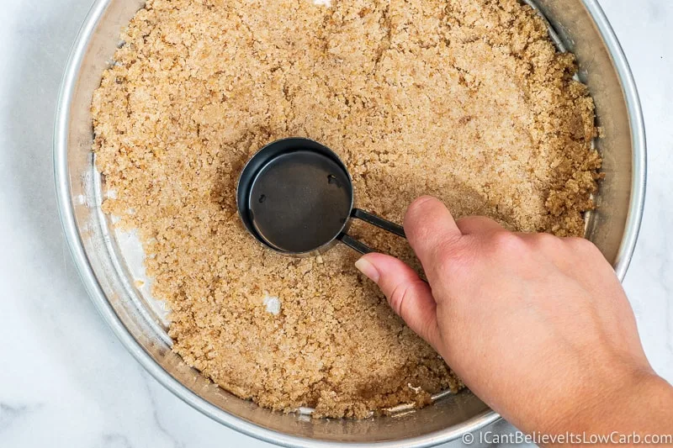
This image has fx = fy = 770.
Prompt: Edge to edge, how wide is the metal measuring cup seen at x=300, y=198, in millimeters?
Response: 52 mm

Prompt: How far does the metal measuring cup seen at x=300, y=198 lie from the point of view of this shot, in millimeters?
Response: 344 mm

